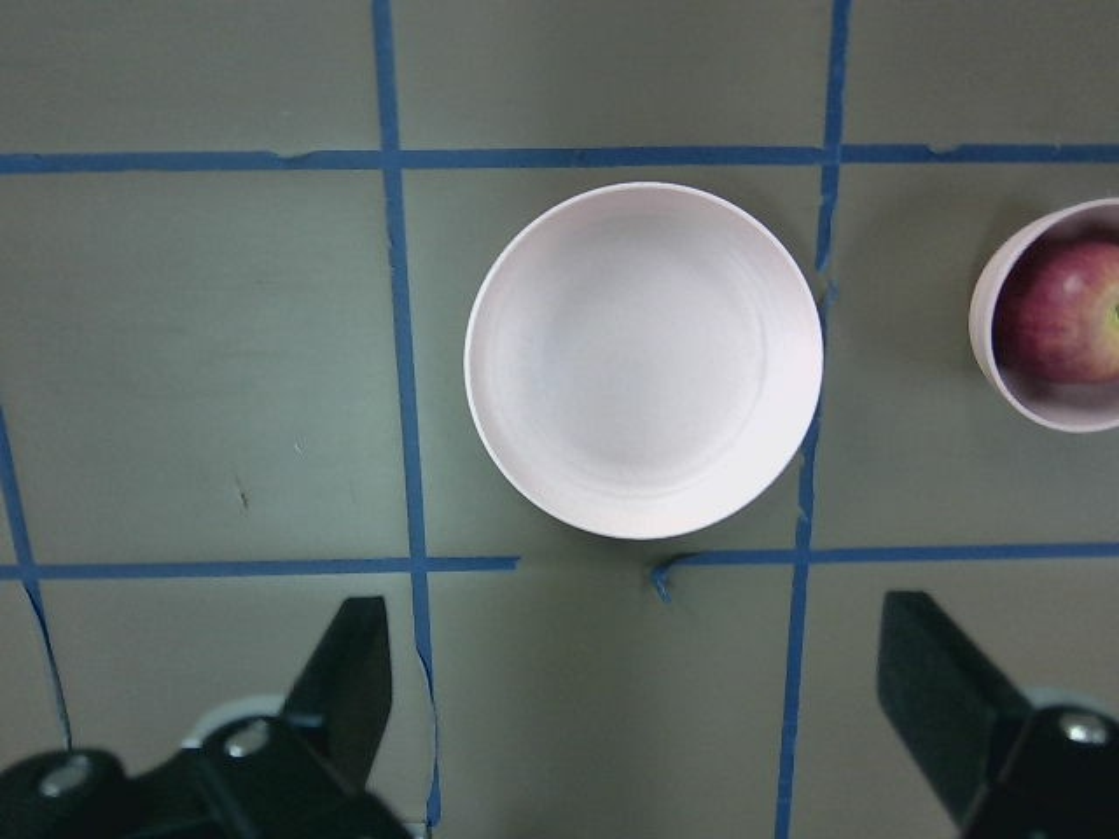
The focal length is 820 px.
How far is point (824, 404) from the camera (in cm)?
48.6
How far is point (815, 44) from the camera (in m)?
0.431
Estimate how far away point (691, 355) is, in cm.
47.0
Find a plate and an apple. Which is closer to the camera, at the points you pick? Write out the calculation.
Plate: at (644, 357), depth ≈ 46.9 cm
Apple: at (1067, 315), depth ≈ 41.5 cm
Comparison: 41.5 < 46.9
Closer to the camera: apple
